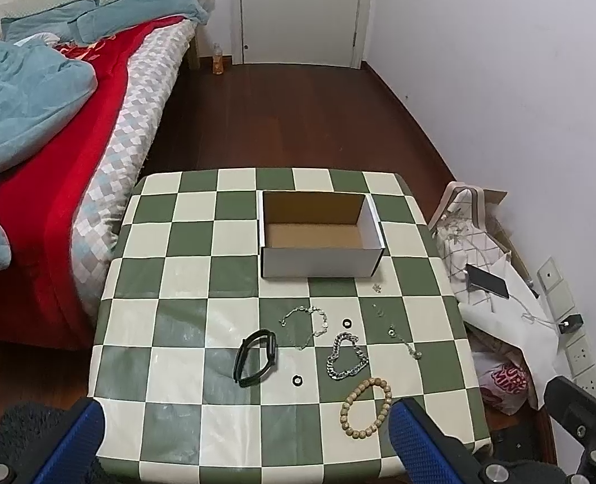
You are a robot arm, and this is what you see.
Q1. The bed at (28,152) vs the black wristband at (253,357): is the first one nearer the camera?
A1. No

